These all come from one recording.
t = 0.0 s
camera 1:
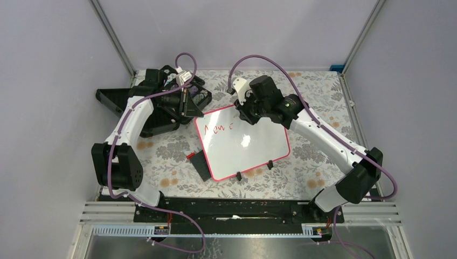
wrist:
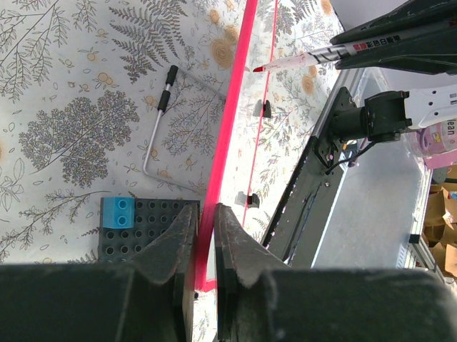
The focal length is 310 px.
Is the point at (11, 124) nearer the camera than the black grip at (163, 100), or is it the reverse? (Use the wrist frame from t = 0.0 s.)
the point at (11, 124)

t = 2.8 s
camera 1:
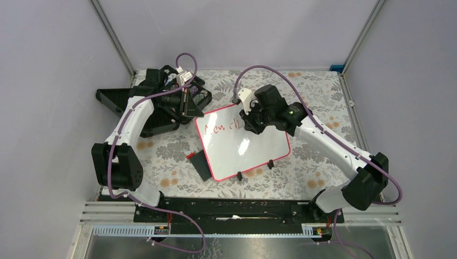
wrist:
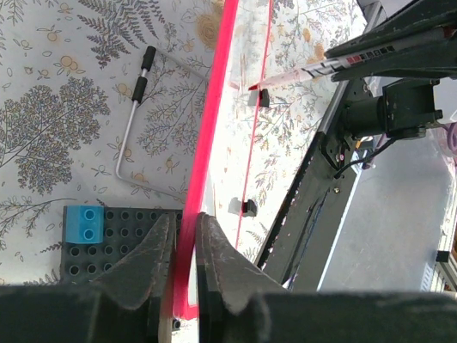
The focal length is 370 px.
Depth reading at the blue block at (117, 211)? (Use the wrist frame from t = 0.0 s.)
around 31.0 cm

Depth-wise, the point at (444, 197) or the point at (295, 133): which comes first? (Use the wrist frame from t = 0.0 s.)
the point at (295, 133)

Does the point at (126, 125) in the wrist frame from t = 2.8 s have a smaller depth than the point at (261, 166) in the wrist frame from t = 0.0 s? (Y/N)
Y

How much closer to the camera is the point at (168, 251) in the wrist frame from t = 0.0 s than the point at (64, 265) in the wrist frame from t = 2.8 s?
22.0 cm

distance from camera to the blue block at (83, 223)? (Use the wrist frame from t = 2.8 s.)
around 30.4 cm

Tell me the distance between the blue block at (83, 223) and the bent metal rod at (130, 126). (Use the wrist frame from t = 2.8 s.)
around 11.5 cm

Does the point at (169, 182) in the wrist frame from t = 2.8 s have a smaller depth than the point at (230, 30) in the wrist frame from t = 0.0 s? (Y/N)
Y

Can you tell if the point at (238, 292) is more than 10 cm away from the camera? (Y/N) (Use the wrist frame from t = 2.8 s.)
N

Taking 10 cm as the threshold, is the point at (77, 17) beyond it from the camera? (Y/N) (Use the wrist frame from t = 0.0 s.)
Y

